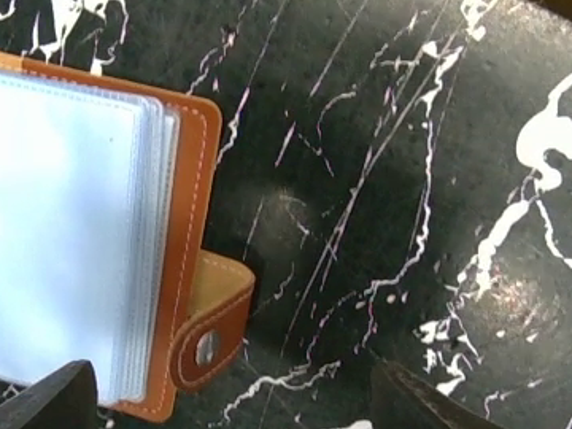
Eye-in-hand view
- How far must I push the gripper forward so the fingertips line up with the brown card holder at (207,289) (cm)? Answer in a sentence.
- Measured along the approach axis, the fingertips are short of the brown card holder by 3.9cm.
- How far do the fingertips need to slide left or right to match up with the brown card holder (cm)? Answer in a sentence.
- Centering the tool tip on the brown card holder calls for a sideways translation of 0.7cm left.
